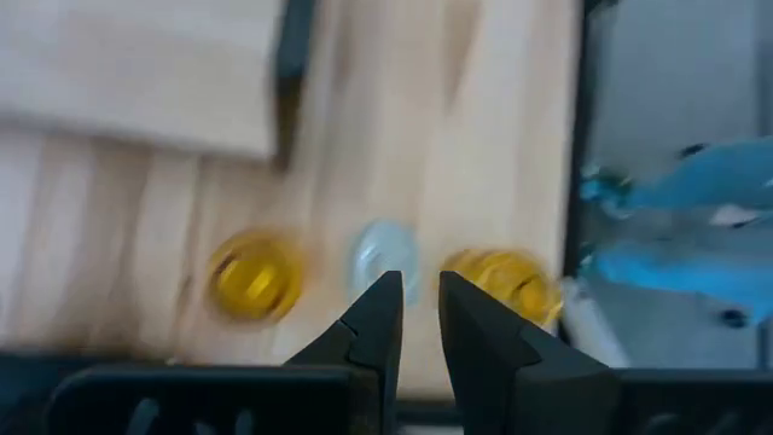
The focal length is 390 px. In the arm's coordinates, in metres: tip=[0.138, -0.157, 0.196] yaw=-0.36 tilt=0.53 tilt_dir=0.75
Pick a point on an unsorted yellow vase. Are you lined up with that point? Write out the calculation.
Unsorted yellow vase: pixel (256, 264)
Going straight down, the gripper lands at: (336, 275)
Error right in the picture ≈ -0.061 m
Error up in the picture ≈ 0.009 m
Picture right, in the arm's axes = (cos(yaw), sin(yaw)) = (cos(-0.36), sin(-0.36)) = (0.936, -0.352)
Picture up, in the arm's axes = (-sin(yaw), cos(yaw)) = (0.352, 0.936)
Move = error right × picture right + error up × picture up = -0.061 × (0.936, -0.352) + 0.009 × (0.352, 0.936) = (-0.054, 0.030) m
Target = tip + move = (0.138, -0.157) + (-0.054, 0.030) = (0.084, -0.127) m
Length of the move = √((-0.054)² + 0.030²) = 0.062 m
Lined up (within 0.02 m)? 0.062 ≥ 0.02, so no
